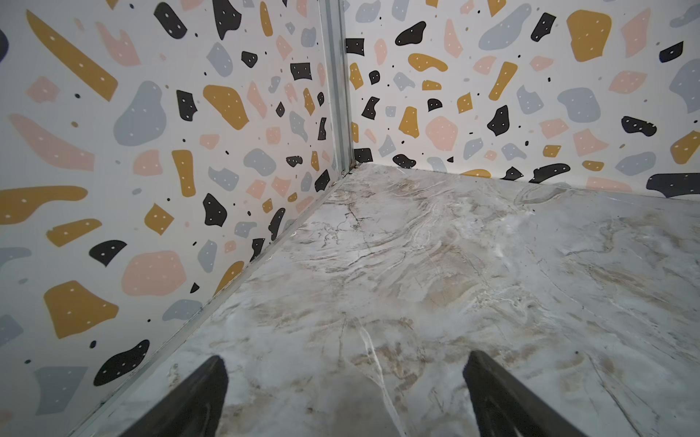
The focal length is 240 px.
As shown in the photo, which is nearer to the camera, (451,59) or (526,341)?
(526,341)

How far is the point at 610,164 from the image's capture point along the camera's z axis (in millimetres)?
378

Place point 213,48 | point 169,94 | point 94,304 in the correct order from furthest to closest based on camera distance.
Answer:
1. point 213,48
2. point 169,94
3. point 94,304

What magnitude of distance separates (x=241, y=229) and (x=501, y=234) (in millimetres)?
358

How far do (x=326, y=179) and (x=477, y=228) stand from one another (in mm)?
324

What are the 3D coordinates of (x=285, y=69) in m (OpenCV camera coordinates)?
(-0.094, -0.234, 0.384)

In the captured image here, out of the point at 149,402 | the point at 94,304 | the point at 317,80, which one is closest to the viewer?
the point at 149,402

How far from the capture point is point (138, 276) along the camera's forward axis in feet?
0.856

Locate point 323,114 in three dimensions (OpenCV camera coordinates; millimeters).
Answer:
(-44, -215, 489)

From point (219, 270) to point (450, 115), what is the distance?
451mm

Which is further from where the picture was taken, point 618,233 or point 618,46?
point 618,46

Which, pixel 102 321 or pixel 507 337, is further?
pixel 102 321

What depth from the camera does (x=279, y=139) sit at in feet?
1.316

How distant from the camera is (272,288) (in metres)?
0.281

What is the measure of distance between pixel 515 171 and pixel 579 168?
0.086m

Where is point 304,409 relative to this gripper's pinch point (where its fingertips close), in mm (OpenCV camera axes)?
(-30, 75, 90)

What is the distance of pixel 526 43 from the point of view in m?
0.351

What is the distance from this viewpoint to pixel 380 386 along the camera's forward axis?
190mm

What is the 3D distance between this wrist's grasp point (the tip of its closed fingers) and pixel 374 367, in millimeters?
124

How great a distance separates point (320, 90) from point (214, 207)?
0.952 ft

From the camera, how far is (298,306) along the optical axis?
0.257 metres

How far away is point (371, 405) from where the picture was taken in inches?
7.16

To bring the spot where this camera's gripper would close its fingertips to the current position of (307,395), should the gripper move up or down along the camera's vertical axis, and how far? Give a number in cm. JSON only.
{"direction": "down", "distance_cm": 6.9}

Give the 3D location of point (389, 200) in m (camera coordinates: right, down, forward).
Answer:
(0.072, -0.045, 0.404)

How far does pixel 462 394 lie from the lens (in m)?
0.181

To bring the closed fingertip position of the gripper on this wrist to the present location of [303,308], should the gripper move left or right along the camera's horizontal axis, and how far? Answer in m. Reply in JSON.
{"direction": "left", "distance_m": 0.042}

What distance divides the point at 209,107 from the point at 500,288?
1.241ft
